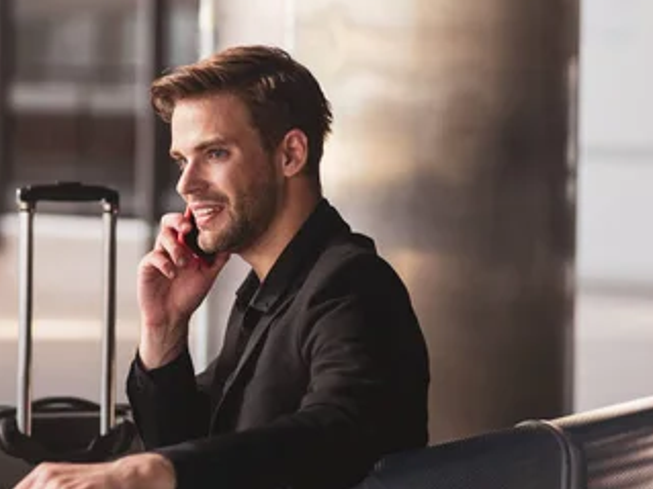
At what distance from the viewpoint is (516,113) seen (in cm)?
1036

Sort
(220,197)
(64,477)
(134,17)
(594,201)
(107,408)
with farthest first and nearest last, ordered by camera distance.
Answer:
(134,17) > (594,201) > (107,408) > (220,197) > (64,477)

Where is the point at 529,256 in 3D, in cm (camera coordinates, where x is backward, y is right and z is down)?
(-1046, 69, 4)

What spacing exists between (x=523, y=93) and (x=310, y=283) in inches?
183

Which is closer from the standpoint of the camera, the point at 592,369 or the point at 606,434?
the point at 606,434

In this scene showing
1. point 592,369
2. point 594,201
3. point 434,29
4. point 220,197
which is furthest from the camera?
point 594,201

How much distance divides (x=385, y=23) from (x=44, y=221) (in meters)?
23.5

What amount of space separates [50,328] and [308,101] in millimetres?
14775

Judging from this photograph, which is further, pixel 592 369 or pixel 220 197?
pixel 592 369

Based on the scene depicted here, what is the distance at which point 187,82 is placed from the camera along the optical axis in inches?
229

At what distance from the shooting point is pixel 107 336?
7406mm

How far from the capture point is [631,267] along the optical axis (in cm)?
2626

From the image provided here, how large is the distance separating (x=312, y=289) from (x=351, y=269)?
92mm

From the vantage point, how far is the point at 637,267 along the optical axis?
26.2 metres

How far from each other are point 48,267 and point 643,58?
227 inches

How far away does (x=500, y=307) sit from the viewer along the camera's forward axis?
1046 cm

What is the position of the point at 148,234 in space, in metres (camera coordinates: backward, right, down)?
(-31.11, -1.82, -0.10)

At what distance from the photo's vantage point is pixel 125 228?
107 ft

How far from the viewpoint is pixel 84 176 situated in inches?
1339

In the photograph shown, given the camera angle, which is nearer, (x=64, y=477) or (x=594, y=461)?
(x=64, y=477)

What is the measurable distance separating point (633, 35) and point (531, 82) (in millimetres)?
16335

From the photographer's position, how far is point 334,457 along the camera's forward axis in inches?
210

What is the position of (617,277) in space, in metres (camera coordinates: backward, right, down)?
(-26.30, 2.50, 0.28)
